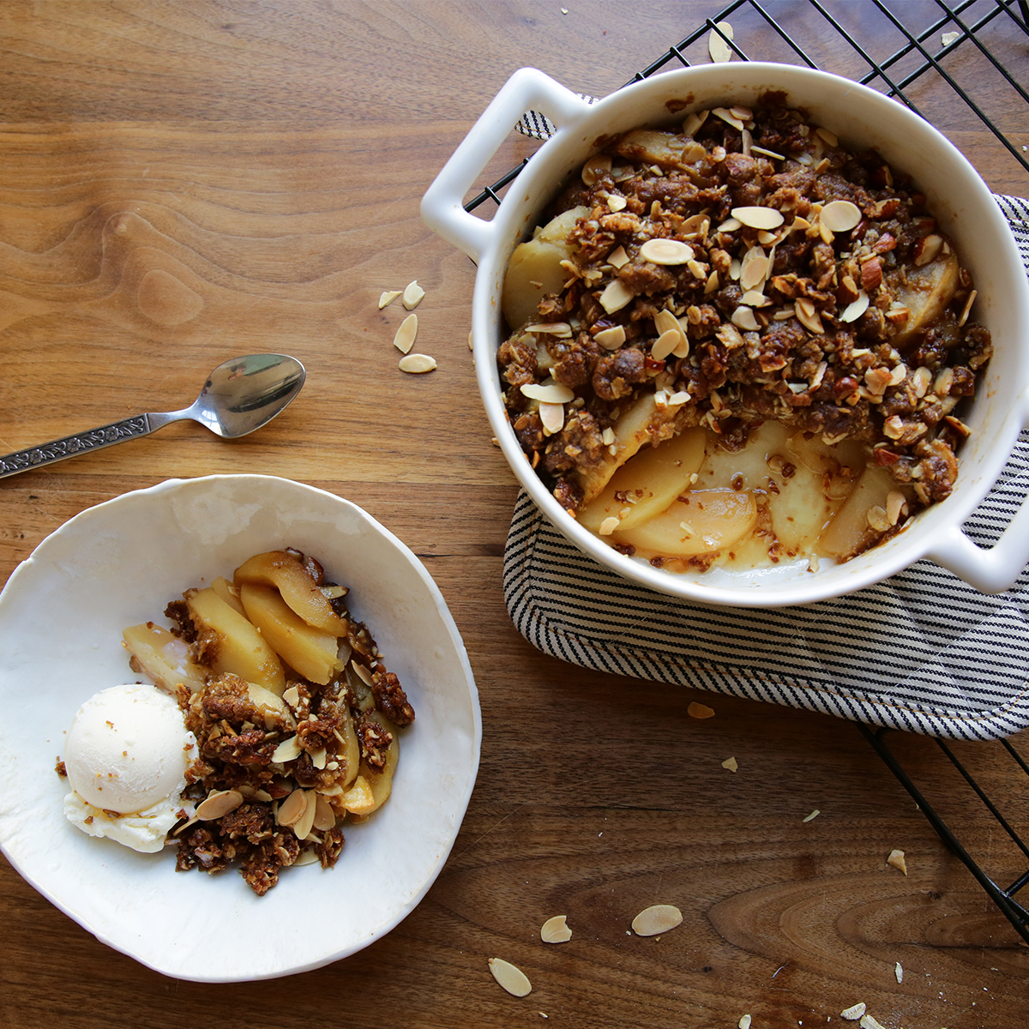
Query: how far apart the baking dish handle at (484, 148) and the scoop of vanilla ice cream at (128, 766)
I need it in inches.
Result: 10.9 inches.
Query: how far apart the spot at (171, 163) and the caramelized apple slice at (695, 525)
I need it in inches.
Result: 11.3 inches.
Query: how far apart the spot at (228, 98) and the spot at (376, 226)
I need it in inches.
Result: 3.5 inches.
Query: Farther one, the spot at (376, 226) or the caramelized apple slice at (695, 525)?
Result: The spot at (376, 226).
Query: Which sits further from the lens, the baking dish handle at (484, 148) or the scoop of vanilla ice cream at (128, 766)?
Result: The scoop of vanilla ice cream.
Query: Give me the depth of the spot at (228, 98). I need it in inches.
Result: 18.9 inches.
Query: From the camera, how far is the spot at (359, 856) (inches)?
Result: 17.8 inches.
